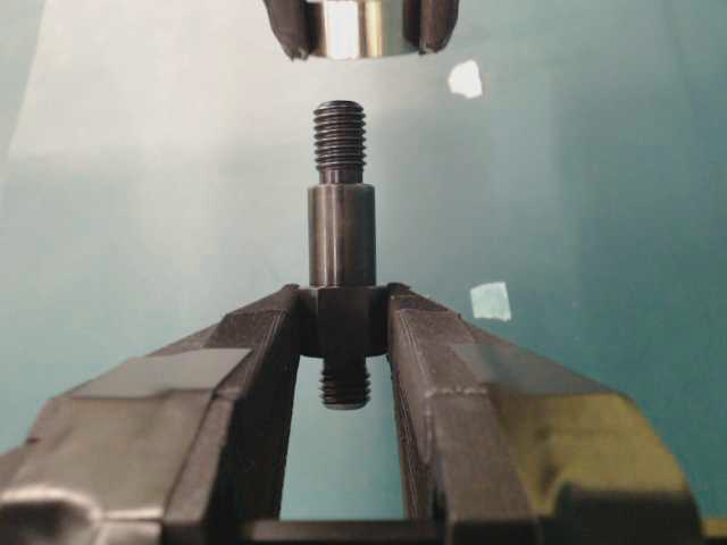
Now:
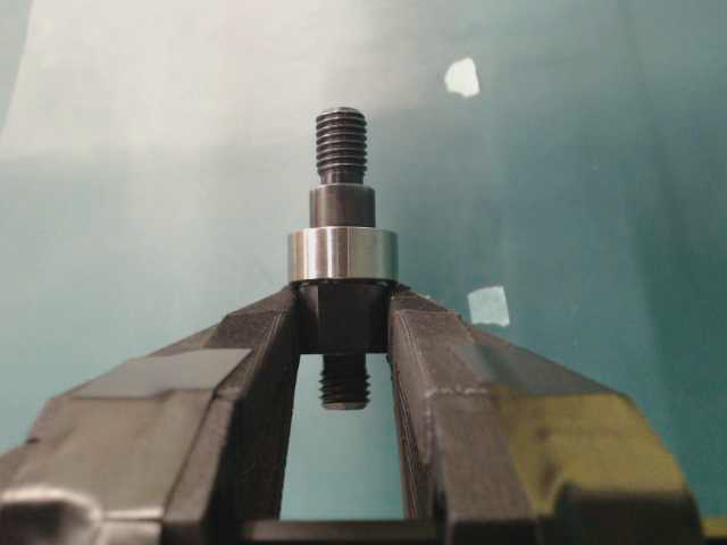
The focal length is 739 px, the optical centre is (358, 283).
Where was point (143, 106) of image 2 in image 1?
[151, 107]
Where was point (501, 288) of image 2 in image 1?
[503, 284]
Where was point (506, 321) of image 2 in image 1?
[507, 317]
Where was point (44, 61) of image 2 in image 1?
[55, 63]
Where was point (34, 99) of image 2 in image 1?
[45, 100]
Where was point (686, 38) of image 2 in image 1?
[687, 39]
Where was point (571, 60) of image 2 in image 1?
[573, 62]
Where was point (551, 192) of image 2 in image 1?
[552, 192]
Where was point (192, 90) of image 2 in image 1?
[199, 91]
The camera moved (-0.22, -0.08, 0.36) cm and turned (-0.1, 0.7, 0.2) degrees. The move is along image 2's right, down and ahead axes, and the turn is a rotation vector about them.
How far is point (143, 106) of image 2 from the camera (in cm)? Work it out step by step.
Same point in image 1: (151, 107)
Lens distortion: small
Without the rotation = (151, 107) rotated by (0.1, -0.7, -0.2) degrees = (141, 106)
Shift in x = 141 - 143 = -2 px, too small to triangulate
Depth ≈ 27.9 cm
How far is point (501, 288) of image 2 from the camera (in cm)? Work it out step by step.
Same point in image 1: (503, 284)
Lens distortion: small
Without the rotation = (503, 284) rotated by (0.1, -0.7, -0.2) degrees = (494, 282)
Shift in x = 494 - 501 = -7 px, too small to triangulate
Depth ≈ 23.1 cm
